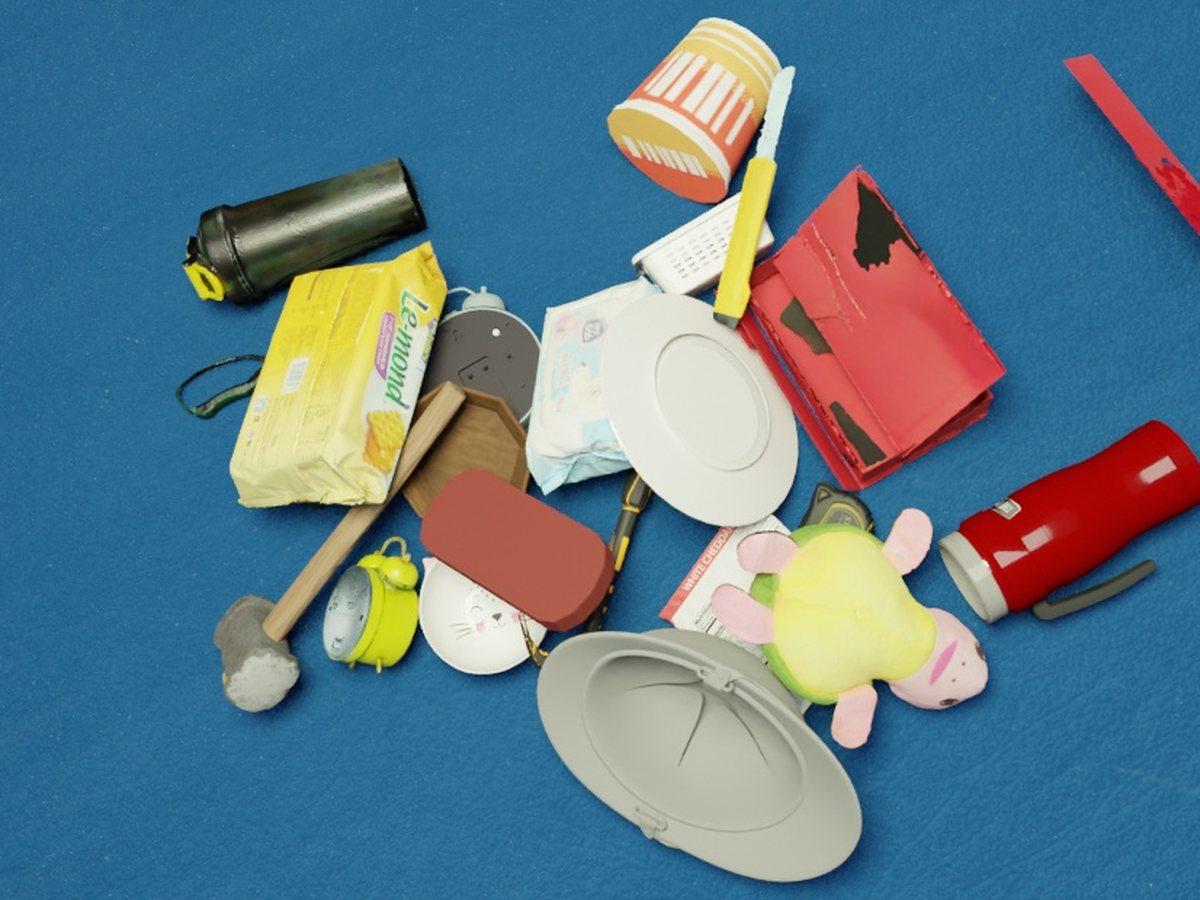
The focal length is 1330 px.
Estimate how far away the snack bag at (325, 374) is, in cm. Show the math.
Endpoints: (422, 242), (335, 505)
Physical size: about 23.9 cm
Size in the image = sqrt((422 - 335)^2 + (505 - 242)^2) = 277 px
Distance = focal length * physical size / size in the image = 1330 * 23.9 / 277 = 114.8 cm
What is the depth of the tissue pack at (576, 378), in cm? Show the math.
Endpoints: (610, 286), (575, 483)
Physical size: about 16.9 cm
Size in the image = sqrt((610 - 575)^2 + (483 - 286)^2) = 200 px
Distance = focal length * physical size / size in the image = 1330 * 16.9 / 200 = 112.4 cm
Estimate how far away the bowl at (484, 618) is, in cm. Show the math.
Endpoints: (420, 586), (539, 661)
Physical size: about 12.1 cm
Size in the image = sqrt((539 - 420)^2 + (661 - 586)^2) = 141 px
Distance = focal length * physical size / size in the image = 1330 * 12.1 / 141 = 114.1 cm
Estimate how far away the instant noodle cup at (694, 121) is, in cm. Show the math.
Endpoints: (770, 48), (645, 175)
Physical size: about 16.0 cm
Size in the image = sqrt((770 - 645)^2 + (175 - 48)^2) = 178 px
Distance = focal length * physical size / size in the image = 1330 * 16.0 / 178 = 119.6 cm
